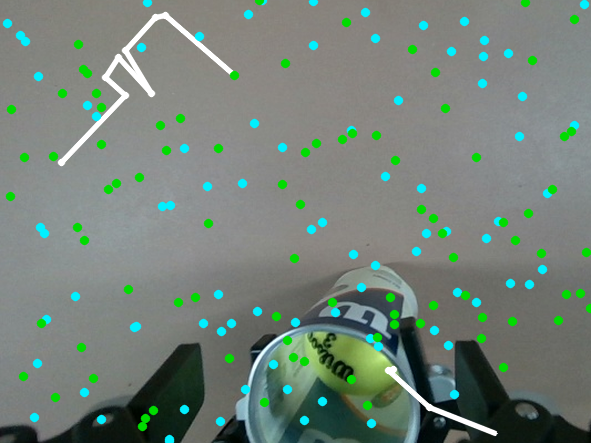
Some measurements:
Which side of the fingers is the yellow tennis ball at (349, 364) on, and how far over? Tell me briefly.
That's 7mm right.
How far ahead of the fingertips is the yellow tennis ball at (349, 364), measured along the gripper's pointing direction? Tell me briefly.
I'd say 50mm.
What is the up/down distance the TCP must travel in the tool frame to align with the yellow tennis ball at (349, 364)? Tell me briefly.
That's 33mm down, gripper frame.
